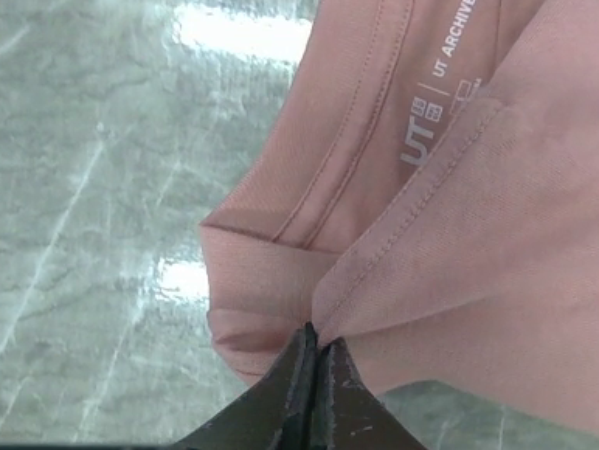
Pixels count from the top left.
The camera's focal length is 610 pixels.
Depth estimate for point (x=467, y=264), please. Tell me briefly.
Looking through the camera, point (x=467, y=264) is about 17.1 centimeters away.
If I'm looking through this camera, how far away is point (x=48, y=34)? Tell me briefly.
Measured from the camera, point (x=48, y=34) is 19.8 centimeters away.
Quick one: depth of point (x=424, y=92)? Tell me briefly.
Point (x=424, y=92) lies at roughly 17.4 centimeters from the camera.
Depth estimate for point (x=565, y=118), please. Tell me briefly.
Point (x=565, y=118) appears at a camera distance of 16.7 centimeters.
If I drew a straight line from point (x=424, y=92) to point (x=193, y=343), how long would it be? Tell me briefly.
The distance from point (x=424, y=92) to point (x=193, y=343) is 11.5 centimeters.
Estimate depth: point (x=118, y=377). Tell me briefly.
The depth of point (x=118, y=377) is 21.9 centimeters.
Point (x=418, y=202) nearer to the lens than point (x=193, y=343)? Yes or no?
Yes.
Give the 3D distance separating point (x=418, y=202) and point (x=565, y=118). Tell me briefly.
Going straight from point (x=418, y=202) to point (x=565, y=118) covers 4.8 centimeters.
